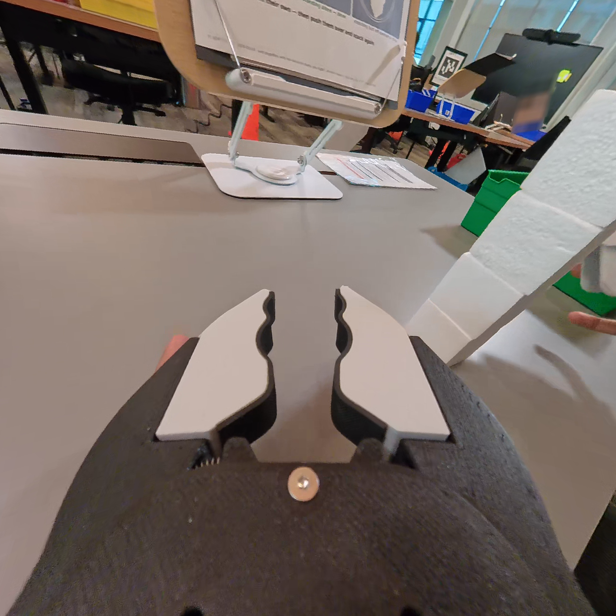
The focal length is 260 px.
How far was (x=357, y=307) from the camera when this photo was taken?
108 millimetres

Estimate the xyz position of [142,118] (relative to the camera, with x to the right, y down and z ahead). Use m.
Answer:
(-1.642, -1.881, 2.566)

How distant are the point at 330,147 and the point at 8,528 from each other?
9.926 feet

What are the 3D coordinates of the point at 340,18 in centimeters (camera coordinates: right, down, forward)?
(3.9, -34.7, 30.9)

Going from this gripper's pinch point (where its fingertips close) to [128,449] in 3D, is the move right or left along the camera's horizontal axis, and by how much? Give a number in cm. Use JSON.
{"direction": "left", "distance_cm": 3.9}

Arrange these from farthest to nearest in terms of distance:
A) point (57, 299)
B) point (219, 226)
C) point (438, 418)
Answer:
point (219, 226), point (57, 299), point (438, 418)

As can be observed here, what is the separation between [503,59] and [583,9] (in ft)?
17.884

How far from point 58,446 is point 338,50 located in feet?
1.530

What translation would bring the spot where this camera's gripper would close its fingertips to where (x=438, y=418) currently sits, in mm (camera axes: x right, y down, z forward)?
(35, 38, -78)

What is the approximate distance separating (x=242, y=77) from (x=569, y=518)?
0.470 metres

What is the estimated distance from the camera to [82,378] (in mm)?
164

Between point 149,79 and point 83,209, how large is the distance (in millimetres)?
2029

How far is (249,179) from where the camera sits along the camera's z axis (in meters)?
0.432

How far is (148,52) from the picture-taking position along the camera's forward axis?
128.1cm

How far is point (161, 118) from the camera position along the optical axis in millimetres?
2724

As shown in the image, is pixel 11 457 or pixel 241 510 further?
pixel 11 457

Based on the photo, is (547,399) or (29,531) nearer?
(29,531)

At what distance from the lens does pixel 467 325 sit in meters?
0.205

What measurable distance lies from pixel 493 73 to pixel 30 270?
7.097 m

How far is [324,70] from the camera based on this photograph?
1.050 feet

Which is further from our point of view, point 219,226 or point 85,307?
point 219,226

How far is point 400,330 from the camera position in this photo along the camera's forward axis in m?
0.096

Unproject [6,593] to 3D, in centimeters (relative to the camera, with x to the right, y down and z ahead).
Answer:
(-12.0, 11.3, 10.3)

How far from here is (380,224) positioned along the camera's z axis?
1.439ft

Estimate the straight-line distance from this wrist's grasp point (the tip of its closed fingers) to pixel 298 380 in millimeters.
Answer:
86

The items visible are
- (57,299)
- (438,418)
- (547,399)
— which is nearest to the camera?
(438,418)

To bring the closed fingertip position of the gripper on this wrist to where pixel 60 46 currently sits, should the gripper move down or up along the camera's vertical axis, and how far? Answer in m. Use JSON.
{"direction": "up", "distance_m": 1.135}
